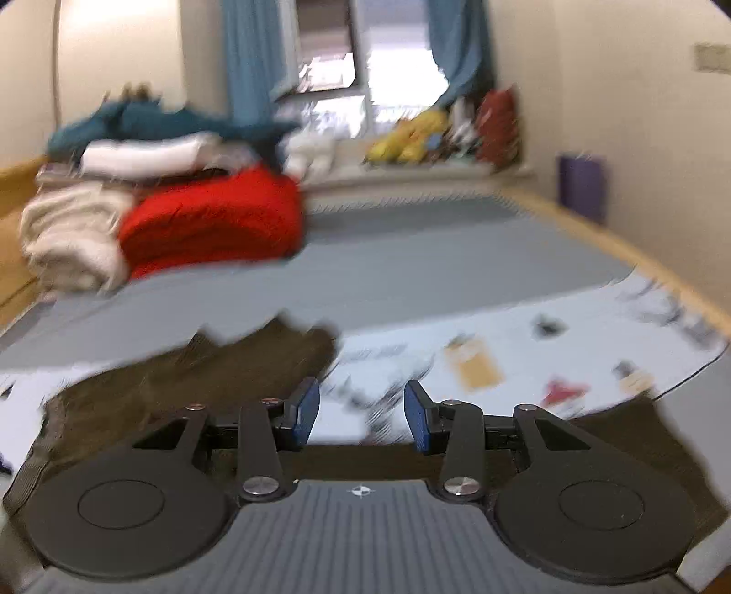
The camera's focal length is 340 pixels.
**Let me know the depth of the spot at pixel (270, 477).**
0.060 metres.

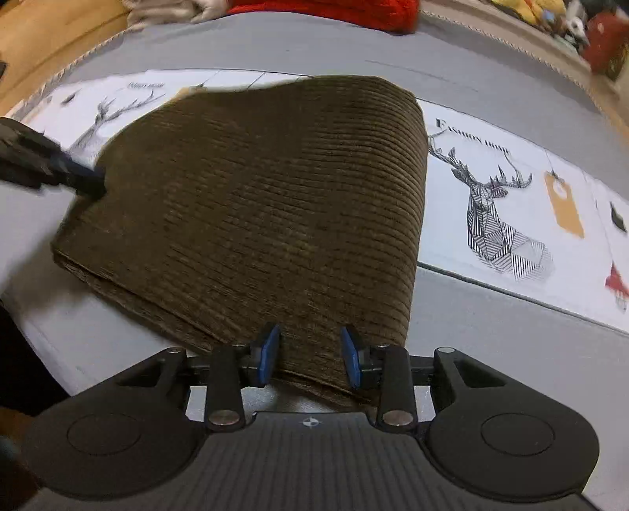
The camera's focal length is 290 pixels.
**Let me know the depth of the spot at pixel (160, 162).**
0.218 metres.

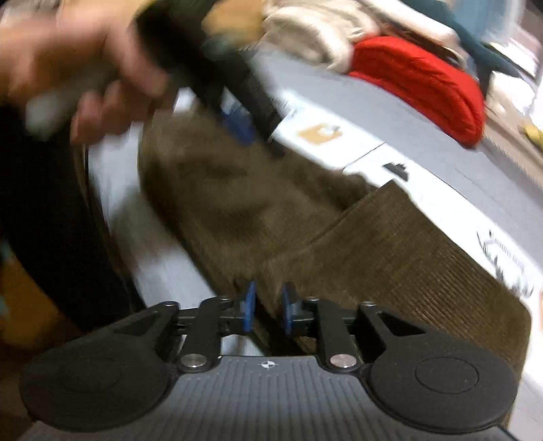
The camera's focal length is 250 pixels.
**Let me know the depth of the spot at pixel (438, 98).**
0.661 metres.

